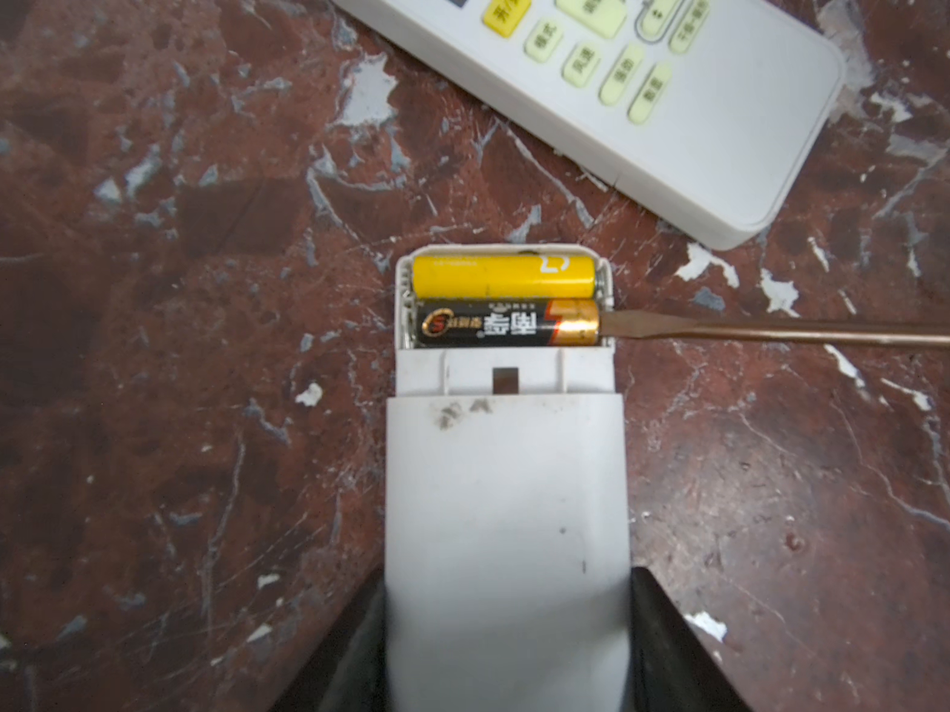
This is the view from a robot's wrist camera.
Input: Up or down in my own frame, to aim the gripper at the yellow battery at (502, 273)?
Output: up
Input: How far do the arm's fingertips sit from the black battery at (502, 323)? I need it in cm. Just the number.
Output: 5.9
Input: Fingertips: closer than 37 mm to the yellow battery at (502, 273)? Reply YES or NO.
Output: NO
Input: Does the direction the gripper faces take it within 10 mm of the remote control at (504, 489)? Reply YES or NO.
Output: NO
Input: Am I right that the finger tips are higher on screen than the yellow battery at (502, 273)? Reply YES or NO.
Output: NO
